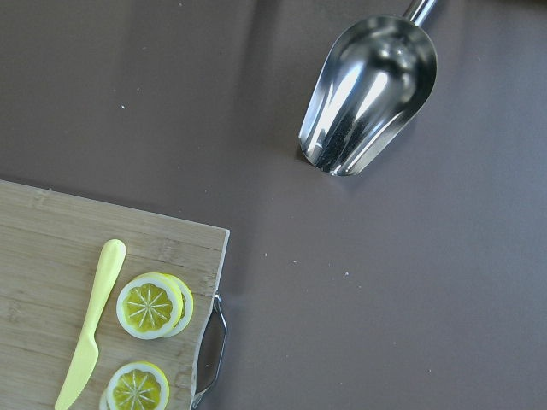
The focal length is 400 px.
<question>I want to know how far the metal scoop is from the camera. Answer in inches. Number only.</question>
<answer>14.4</answer>
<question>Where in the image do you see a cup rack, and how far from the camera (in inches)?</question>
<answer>No cup rack visible.</answer>
